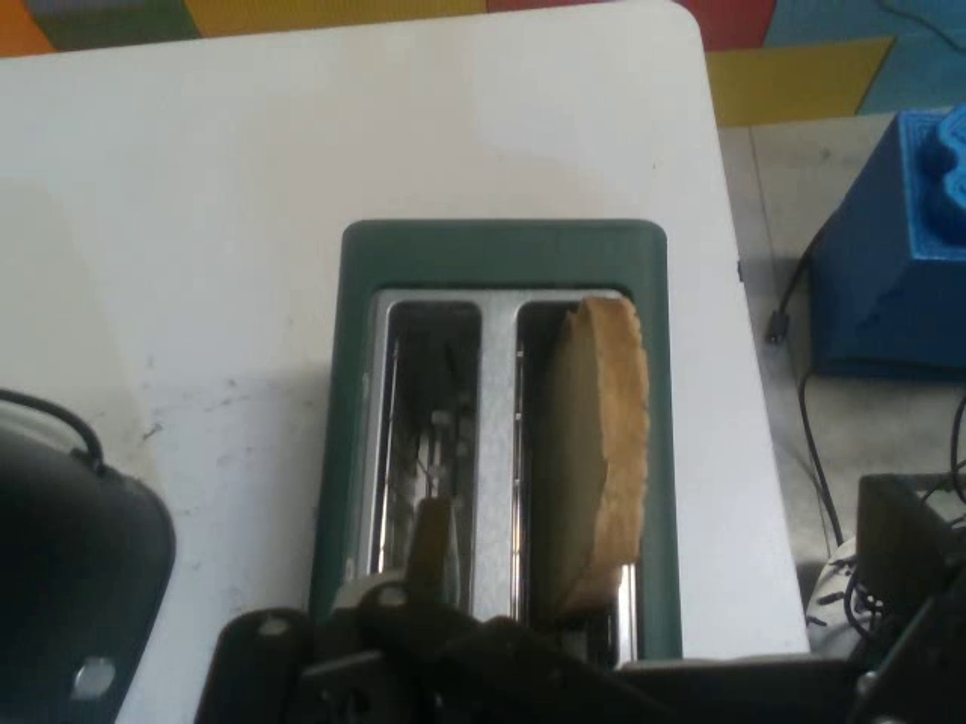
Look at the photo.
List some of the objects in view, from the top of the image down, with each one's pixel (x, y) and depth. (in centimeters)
- blue plastic box: [888, 269]; 84.1 cm
- green toaster: [446, 331]; 37.3 cm
- bread slice: [590, 432]; 28.8 cm

